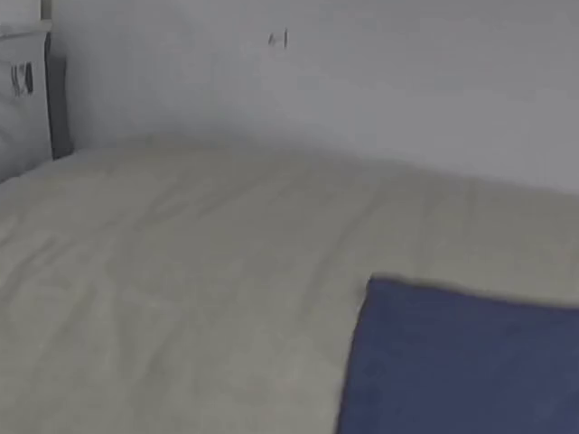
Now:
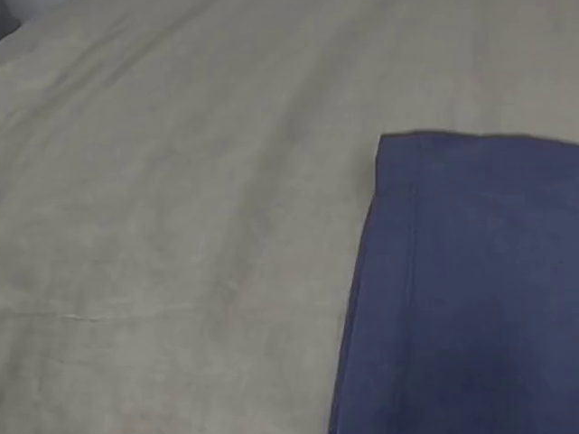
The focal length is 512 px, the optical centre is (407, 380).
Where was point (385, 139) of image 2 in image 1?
[372, 277]
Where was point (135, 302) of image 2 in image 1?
[253, 320]
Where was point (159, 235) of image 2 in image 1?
[260, 297]
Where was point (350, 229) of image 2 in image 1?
[356, 309]
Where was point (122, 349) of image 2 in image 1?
[248, 334]
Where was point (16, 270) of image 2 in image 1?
[167, 296]
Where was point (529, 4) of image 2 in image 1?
[452, 220]
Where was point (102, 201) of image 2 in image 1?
[220, 278]
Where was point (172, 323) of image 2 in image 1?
[274, 329]
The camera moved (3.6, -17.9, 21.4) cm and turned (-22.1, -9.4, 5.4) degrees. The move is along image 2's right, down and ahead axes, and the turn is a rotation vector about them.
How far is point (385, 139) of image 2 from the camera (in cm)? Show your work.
In image 1: (372, 277)
Lens distortion: too large to triangulate
Depth by eye ≈ 23.3 cm
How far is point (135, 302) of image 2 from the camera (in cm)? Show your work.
In image 1: (253, 320)
Lens distortion: too large to triangulate
Depth by eye ≈ 19.7 cm
